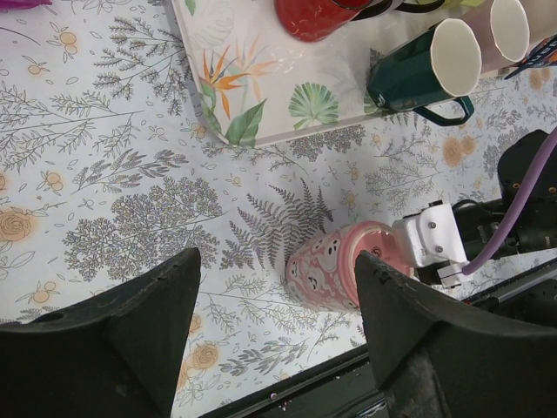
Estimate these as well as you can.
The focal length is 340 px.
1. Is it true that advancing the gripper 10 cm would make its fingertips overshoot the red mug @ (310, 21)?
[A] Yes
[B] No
[B] No
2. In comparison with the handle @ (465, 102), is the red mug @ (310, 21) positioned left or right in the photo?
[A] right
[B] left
[B] left
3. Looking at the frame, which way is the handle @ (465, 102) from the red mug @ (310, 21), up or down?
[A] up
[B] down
[B] down
